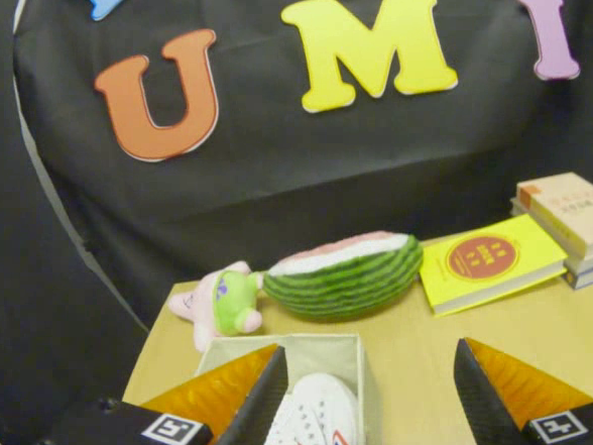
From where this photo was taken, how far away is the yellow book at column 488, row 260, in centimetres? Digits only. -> 51.2
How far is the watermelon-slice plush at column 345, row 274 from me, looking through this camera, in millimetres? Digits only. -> 503
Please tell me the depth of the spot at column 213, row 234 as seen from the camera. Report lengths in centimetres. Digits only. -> 78.6
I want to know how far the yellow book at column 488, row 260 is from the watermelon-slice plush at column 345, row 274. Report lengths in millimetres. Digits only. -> 269
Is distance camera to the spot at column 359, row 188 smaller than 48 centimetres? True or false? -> False
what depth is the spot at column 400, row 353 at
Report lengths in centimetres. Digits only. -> 45.7
